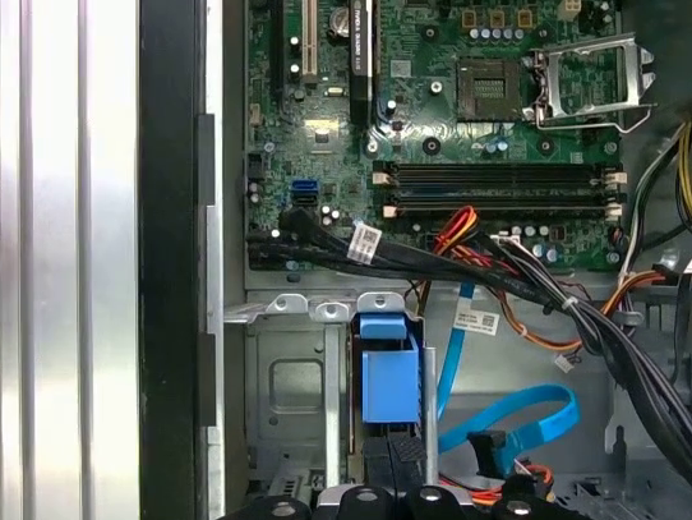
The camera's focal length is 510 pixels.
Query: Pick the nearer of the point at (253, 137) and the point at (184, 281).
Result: the point at (184, 281)
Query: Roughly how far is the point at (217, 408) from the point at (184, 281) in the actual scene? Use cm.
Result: 4.5 cm
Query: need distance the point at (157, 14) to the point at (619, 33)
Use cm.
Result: 30.0 cm
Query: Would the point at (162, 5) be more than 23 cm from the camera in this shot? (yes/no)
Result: no
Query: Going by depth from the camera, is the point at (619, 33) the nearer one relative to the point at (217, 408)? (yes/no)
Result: no
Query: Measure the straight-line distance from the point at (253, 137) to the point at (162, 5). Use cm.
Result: 15.6 cm
